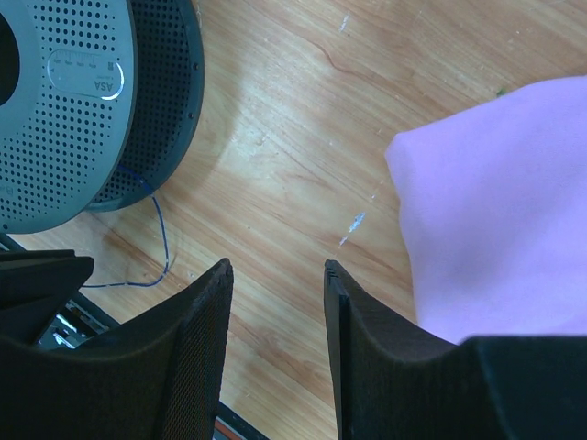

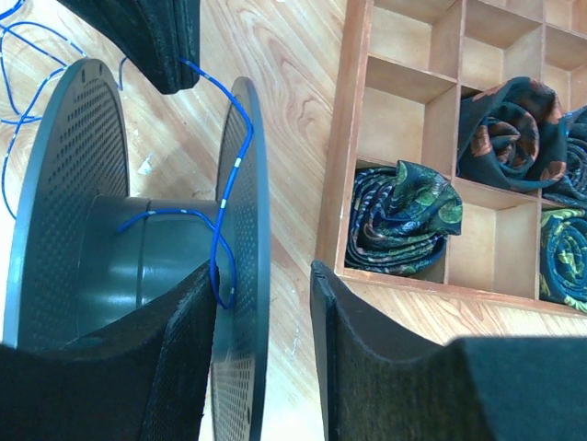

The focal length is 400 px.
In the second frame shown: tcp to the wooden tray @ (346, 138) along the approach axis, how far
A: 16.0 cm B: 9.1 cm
A
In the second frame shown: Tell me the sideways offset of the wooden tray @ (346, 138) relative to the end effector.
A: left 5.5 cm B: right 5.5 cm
B
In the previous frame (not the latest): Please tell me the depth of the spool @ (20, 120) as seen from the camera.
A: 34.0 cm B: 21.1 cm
B
